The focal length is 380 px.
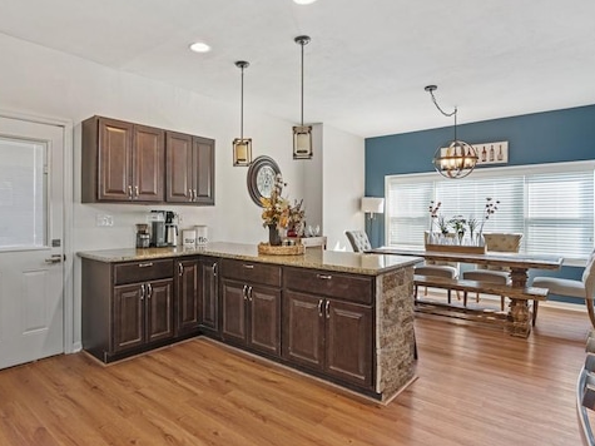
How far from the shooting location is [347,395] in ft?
9.09

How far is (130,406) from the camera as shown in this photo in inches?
98.1

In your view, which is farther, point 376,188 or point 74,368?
point 376,188

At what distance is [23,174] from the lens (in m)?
3.06

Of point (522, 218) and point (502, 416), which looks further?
point (522, 218)

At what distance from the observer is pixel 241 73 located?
3958 millimetres

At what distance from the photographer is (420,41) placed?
11.0 feet

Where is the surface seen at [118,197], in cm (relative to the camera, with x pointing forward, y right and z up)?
(340, -166, 24)

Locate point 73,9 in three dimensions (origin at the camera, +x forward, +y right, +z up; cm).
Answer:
(259, -162, 154)

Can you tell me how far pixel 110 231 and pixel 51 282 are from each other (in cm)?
71

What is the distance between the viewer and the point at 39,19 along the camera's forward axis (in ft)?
8.87

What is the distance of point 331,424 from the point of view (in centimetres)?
240

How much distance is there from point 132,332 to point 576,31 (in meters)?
4.43

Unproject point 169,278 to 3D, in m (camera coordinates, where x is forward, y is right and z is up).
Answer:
(3.58, -1.23, -0.53)

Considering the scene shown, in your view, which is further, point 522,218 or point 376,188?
point 376,188

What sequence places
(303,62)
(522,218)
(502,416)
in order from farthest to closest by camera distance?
(522,218) → (303,62) → (502,416)

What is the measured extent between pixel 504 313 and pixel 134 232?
168 inches

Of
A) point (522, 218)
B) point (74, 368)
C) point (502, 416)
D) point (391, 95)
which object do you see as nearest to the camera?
point (502, 416)

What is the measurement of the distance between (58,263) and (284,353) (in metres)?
2.17

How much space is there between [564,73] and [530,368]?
3.00 meters

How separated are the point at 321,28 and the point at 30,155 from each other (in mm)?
2667

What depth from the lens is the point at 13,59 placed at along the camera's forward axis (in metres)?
2.96

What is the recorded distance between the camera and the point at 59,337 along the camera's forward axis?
3324mm
